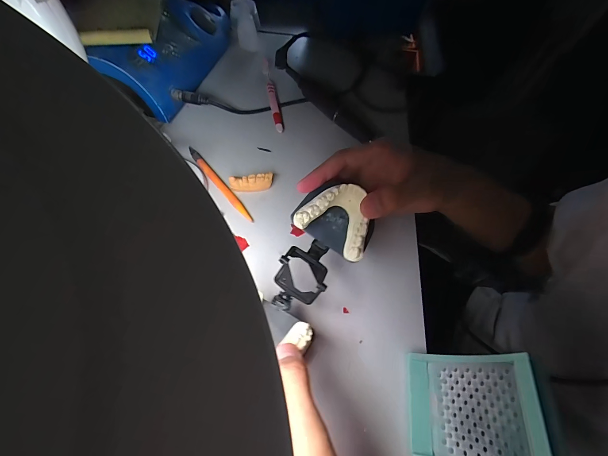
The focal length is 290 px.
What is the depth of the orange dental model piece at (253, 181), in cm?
34.7
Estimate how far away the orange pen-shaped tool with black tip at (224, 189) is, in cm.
35.3
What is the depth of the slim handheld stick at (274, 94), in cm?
44.8
